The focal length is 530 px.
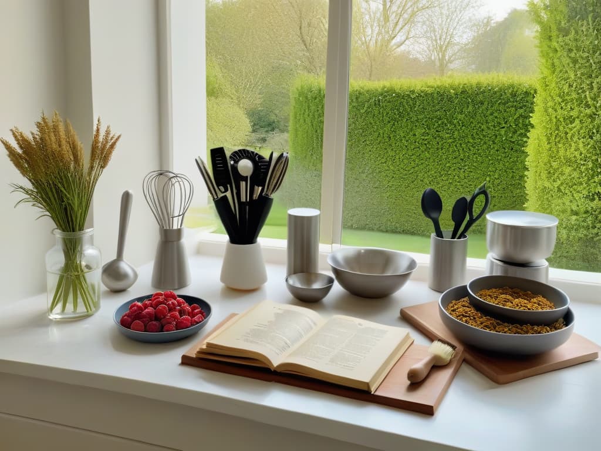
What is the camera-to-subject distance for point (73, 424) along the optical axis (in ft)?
3.28

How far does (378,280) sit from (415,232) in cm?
46

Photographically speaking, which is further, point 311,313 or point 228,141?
point 228,141

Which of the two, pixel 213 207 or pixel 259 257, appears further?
pixel 213 207

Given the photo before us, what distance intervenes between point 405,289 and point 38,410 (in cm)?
93

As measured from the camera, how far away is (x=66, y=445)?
1.01 metres

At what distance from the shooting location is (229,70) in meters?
1.75

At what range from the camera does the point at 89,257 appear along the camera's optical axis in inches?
46.9

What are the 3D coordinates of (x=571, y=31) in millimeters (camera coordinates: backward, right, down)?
(-1444, 741, -530)

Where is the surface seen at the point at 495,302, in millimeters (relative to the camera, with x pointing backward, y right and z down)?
(-1086, 401, 159)

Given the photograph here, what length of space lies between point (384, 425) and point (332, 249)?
912 mm

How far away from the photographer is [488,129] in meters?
1.58

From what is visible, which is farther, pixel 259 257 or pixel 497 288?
pixel 259 257

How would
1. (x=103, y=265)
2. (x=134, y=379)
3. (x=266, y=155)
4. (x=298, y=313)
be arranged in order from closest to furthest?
(x=134, y=379) → (x=298, y=313) → (x=103, y=265) → (x=266, y=155)

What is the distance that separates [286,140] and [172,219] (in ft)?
1.74

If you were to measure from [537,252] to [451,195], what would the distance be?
439mm

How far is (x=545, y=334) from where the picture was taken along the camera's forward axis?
0.94 m

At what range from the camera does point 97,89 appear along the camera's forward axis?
4.54 ft

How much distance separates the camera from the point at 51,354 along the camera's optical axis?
1.01m

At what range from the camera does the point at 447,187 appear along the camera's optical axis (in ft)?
5.43

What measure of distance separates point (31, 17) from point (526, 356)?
1333 millimetres

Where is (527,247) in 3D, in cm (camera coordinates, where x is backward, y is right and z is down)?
(-125, 54, 5)

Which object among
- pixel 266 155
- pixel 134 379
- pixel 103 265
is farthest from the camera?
pixel 266 155
